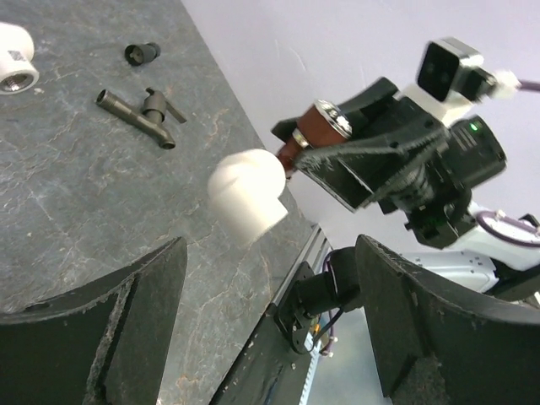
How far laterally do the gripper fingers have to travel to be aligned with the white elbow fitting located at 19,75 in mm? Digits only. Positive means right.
-218
